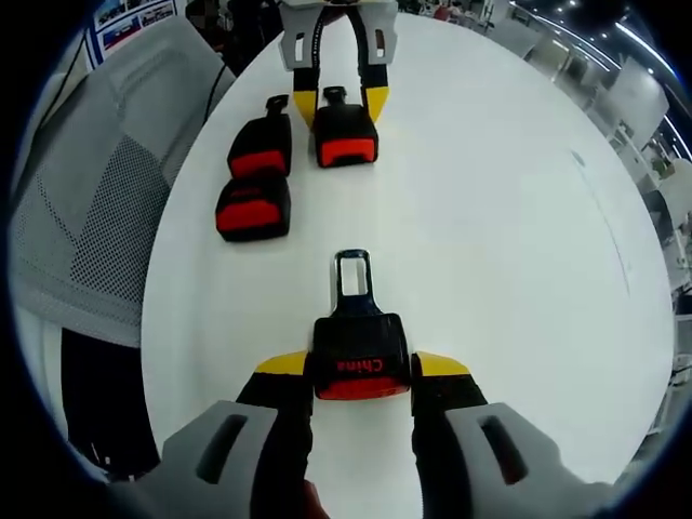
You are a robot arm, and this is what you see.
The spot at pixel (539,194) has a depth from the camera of 204 mm.
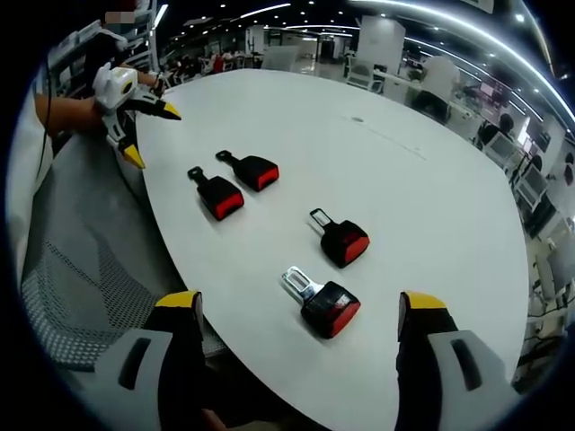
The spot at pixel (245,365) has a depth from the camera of 151 mm.
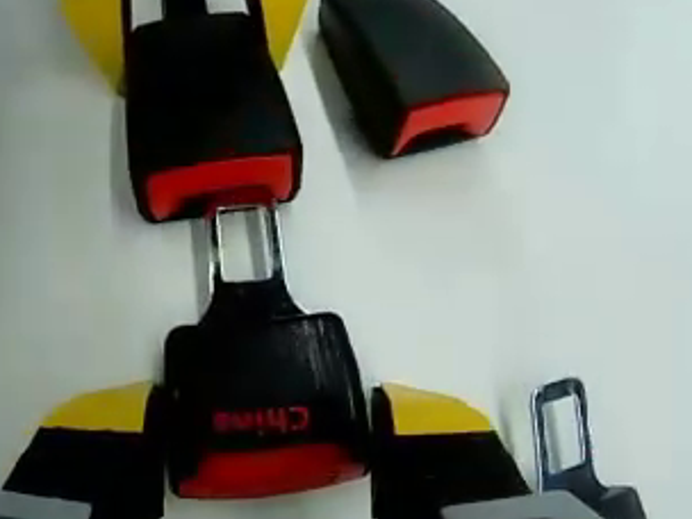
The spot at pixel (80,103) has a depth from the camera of 158 mm.
